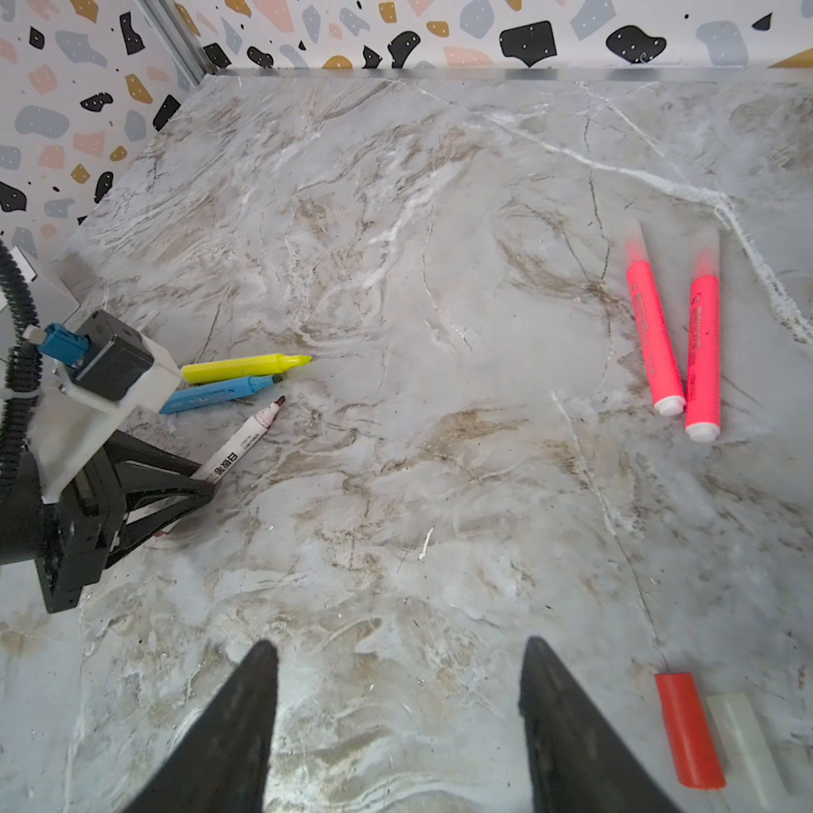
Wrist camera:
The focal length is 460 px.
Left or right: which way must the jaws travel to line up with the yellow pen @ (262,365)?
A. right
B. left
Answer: B
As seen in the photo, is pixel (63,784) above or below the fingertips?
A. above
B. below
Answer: B
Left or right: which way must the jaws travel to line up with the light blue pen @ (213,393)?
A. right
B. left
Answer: B
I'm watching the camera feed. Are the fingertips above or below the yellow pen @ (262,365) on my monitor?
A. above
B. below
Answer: B
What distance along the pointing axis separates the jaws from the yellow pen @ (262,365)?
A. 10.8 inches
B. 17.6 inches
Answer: A
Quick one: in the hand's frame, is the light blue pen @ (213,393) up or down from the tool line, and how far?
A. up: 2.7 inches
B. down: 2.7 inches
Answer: B
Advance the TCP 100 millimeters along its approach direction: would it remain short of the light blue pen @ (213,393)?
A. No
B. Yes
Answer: B
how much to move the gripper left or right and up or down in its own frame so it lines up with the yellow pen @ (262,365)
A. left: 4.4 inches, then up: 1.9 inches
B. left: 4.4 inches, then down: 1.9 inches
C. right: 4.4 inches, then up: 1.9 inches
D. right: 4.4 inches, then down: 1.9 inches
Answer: B
